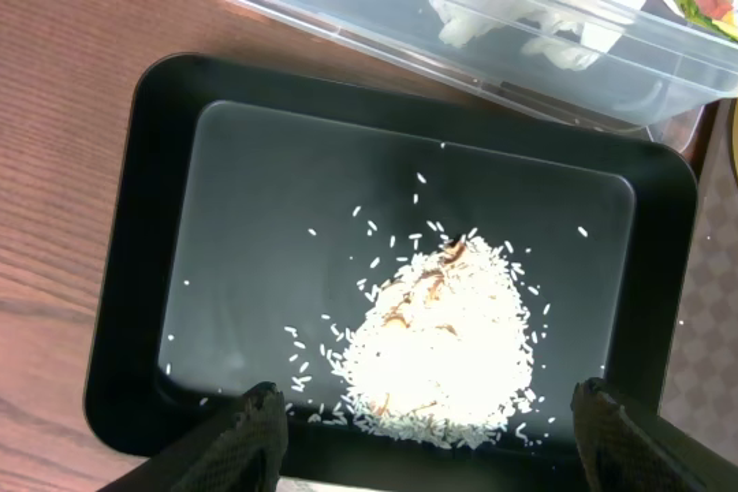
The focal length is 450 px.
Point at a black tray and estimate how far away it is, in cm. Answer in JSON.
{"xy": [265, 149], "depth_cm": 24.0}
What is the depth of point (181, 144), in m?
0.230
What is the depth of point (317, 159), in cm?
24.2
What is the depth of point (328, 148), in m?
0.242
